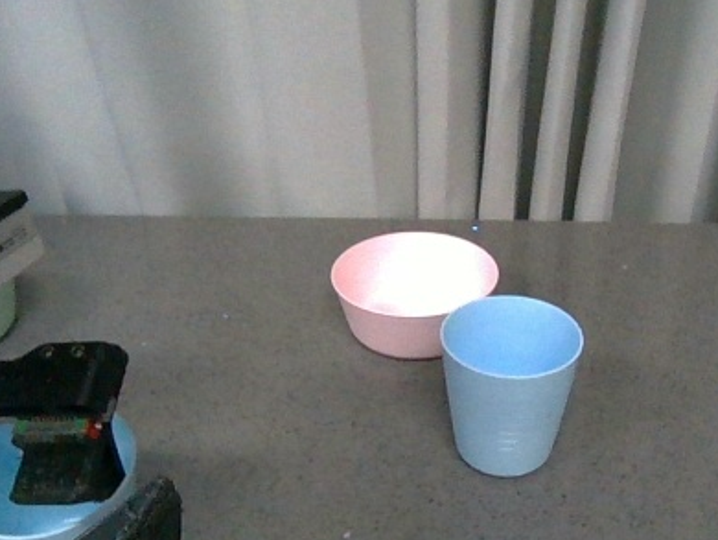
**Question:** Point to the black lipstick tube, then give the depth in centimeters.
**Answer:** No black lipstick tube in view.

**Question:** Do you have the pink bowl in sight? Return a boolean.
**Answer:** True

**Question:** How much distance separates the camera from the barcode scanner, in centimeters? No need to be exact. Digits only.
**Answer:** Not in the image.

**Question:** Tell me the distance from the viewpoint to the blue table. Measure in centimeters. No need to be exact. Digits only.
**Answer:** Not in the image.

